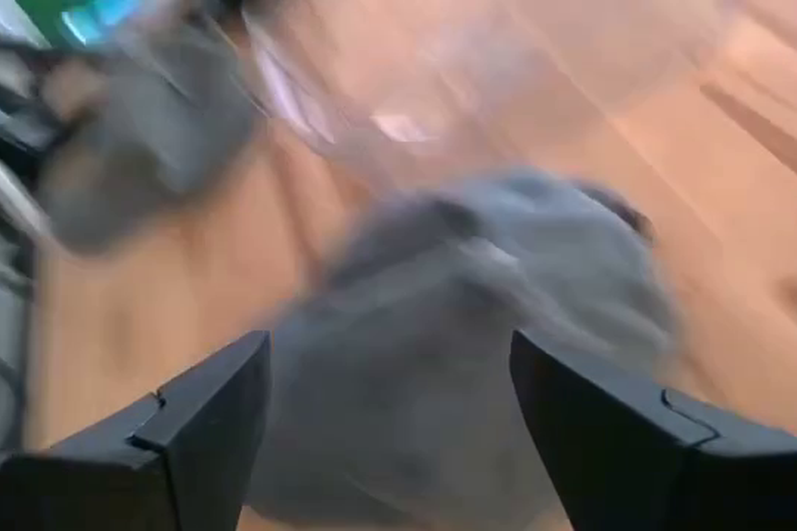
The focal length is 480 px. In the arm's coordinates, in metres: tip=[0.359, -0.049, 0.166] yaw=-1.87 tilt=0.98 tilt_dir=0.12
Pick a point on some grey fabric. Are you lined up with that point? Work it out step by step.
Grey fabric: at (498, 255)
Spot straight below the gripper: (499, 410)
Error right in the picture ≈ 0.012 m
Error up in the picture ≈ 0.052 m
Picture right, in the arm's axes = (cos(yaw), sin(yaw)) = (cos(-1.87), sin(-1.87)) = (-0.295, -0.956)
Picture up, in the arm's axes = (-sin(yaw), cos(yaw)) = (0.956, -0.295)
Move = error right * picture right + error up * picture up = 0.012 * (-0.295, -0.956) + 0.052 * (0.956, -0.295) = (0.046, -0.027) m
Target = tip + move = (0.359, -0.049) + (0.046, -0.027) = (0.405, -0.076) m
Length of the move = sqrt(0.046^2 + (-0.027)^2) = 0.053 m
Lined up (within 0.02 m)? 0.053 >= 0.02, so no
